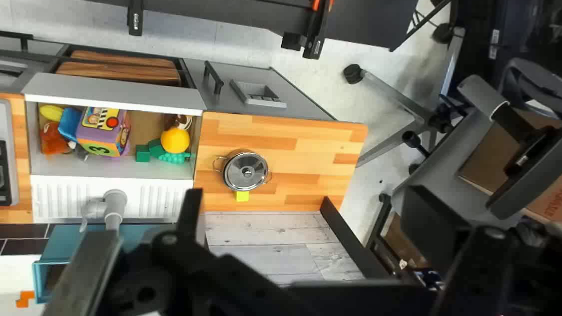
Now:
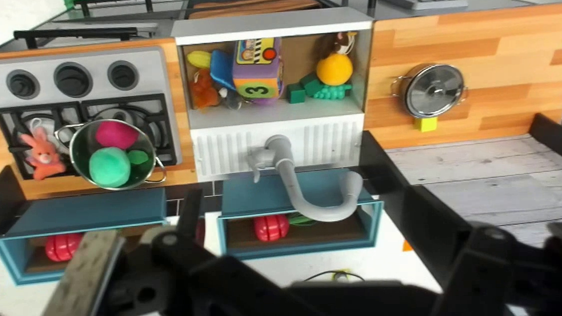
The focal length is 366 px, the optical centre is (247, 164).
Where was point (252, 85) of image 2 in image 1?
[94, 145]
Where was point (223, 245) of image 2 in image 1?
[39, 291]
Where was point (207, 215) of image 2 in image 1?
[32, 256]
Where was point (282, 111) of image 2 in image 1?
[127, 167]
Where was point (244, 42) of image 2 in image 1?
[92, 108]
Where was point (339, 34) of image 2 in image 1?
[178, 115]
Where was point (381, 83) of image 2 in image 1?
[207, 159]
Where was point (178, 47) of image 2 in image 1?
[27, 102]
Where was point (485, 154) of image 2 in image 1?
[283, 224]
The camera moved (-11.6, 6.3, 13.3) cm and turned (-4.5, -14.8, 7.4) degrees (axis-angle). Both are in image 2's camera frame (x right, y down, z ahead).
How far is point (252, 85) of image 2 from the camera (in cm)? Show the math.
Same point in image 1: (94, 145)
Lens distortion: small
Corrected for the turn = (94, 145) rotated by (4.5, 14.8, -7.4) degrees = (193, 131)
Disparity in x = 193 - 252 = -59 px
Pixels from centre = 193 - 247 = -54 px
Depth = (focal length * move right - pixels from centre * move ahead) / disparity = (366 * (-11.6) - (-54) * 13.3) / (-59) = (-4245.6 - (-718.2)) / (-59) = -3527.4 / (-59) = 59.8 cm
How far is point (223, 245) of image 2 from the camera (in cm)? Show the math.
Same point in image 1: (39, 291)
Lens distortion: small
Corrected for the turn = (39, 291) rotated by (4.5, 14.8, -7.4) degrees = (167, 266)
Disparity in x = 167 - 223 = -56 px
Pixels from centre = 167 - 247 = -80 px
Depth = (focal length * move right - pixels from centre * move ahead) / disparity = (366 * (-11.6) - (-80) * 13.3) / (-56) = (-4245.6 - (-1064)) / (-56) = -3181.6 / (-56) = 56.8 cm
